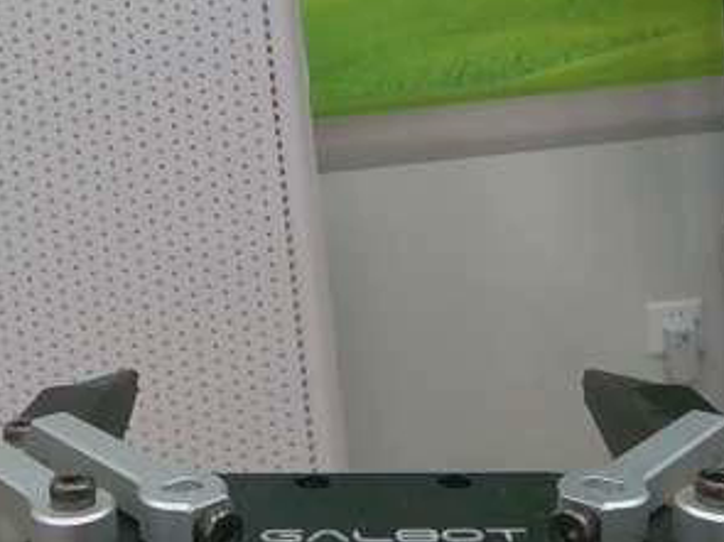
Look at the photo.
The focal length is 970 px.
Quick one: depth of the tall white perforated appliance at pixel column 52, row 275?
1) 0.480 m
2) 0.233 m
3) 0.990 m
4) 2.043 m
3) 0.990 m
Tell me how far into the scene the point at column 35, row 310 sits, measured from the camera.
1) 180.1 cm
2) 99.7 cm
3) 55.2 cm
2) 99.7 cm
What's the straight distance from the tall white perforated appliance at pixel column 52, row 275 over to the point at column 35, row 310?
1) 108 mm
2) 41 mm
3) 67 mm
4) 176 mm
2) 41 mm
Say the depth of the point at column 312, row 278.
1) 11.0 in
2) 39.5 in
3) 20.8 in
2) 39.5 in
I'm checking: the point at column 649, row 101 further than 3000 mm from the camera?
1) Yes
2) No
2) No
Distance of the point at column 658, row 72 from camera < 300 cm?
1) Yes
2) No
1) Yes
